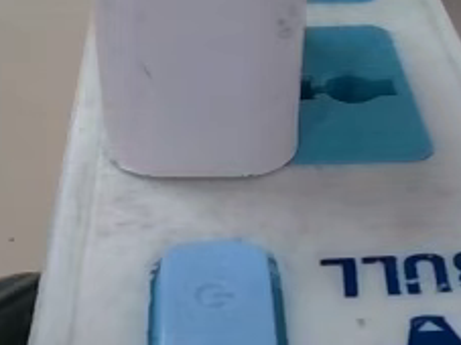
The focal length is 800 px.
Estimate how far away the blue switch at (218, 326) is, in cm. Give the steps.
Actual size ~ 1.2 cm
Opposite edges: (151, 326), (281, 326)
Size in the image = 281 - 151 = 130 px
Depth = focal length * actual size / size in the image = 800 * 1.2 / 130 = 7.4 cm
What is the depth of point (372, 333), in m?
0.08
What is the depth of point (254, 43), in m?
0.08
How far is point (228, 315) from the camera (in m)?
0.07
